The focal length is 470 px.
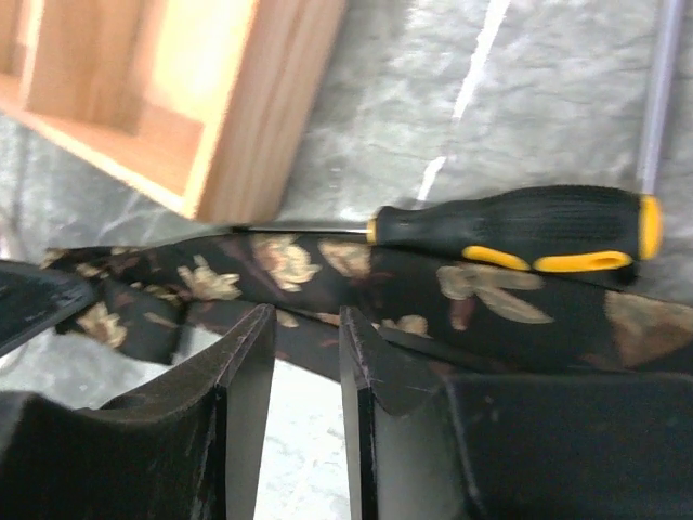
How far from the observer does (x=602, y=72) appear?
0.144 m

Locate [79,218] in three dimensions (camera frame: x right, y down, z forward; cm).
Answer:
(-15.6, -2.4, 26.5)

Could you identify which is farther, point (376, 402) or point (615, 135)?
point (615, 135)

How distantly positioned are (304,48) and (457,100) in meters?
0.058

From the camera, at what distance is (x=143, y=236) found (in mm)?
241

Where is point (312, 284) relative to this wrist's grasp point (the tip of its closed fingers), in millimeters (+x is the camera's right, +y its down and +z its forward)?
(-1, -9, 33)

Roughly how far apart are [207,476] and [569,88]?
0.148 m

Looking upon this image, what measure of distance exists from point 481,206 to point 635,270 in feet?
0.157

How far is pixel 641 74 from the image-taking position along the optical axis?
0.460ft

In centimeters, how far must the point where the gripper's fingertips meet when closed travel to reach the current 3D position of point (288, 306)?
4.6

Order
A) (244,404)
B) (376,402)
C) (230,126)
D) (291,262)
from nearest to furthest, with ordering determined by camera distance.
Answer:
(376,402)
(244,404)
(230,126)
(291,262)

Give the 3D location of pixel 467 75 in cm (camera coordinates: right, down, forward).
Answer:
(4.1, -6.3, 16.2)

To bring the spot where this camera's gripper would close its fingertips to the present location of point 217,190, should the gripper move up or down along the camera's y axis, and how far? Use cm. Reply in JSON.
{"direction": "up", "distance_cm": 4.2}

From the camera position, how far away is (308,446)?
204mm

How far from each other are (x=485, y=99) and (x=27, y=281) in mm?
215

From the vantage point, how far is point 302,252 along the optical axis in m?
0.182

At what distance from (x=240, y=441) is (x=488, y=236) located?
91 millimetres

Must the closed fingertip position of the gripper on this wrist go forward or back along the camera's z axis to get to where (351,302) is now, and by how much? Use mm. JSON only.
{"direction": "forward", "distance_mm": 27}

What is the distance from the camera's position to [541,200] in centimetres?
13.4

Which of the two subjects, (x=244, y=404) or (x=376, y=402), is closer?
(x=376, y=402)

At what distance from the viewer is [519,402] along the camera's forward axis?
0.034 metres

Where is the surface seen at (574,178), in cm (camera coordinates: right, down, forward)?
(7.1, -2.6, 15.0)

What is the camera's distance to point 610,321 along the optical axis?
5.27 inches

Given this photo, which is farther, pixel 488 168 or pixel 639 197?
pixel 488 168

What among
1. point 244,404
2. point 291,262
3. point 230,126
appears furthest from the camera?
point 291,262

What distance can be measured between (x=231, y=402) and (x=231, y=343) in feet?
0.078

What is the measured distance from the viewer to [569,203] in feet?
0.426
